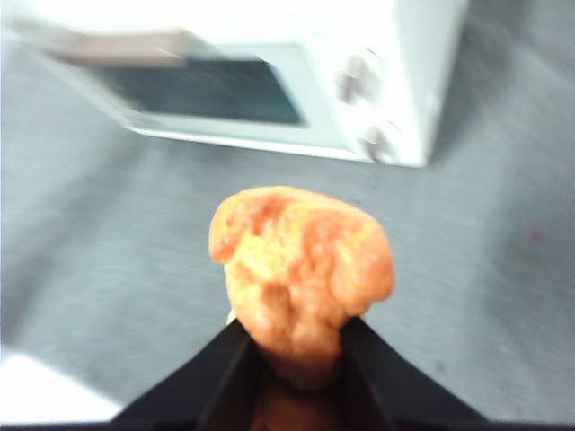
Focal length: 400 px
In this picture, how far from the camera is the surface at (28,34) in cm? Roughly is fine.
37
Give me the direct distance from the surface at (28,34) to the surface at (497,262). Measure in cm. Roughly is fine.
46
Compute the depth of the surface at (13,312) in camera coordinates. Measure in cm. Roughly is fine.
51
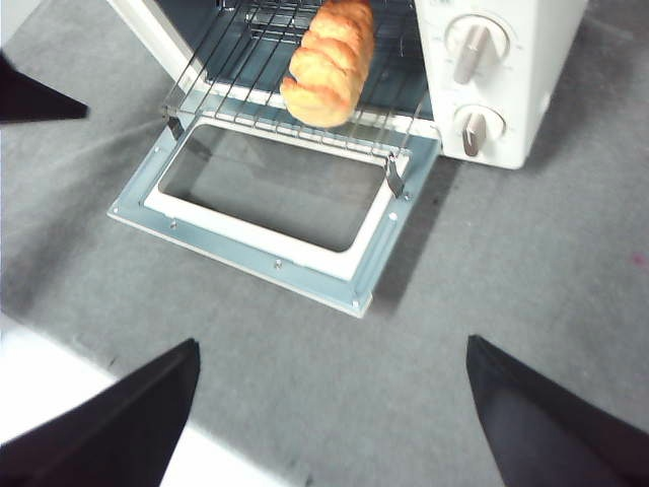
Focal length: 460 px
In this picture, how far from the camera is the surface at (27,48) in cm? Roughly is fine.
73
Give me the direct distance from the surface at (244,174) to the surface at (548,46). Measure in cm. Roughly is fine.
31
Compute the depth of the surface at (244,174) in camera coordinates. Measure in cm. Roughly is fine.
48
